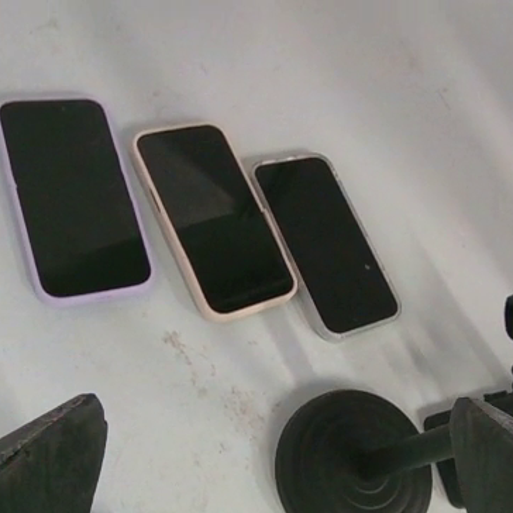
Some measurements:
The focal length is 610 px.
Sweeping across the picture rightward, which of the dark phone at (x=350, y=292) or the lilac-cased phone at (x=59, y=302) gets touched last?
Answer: The dark phone
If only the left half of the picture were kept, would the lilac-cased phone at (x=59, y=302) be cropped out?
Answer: No
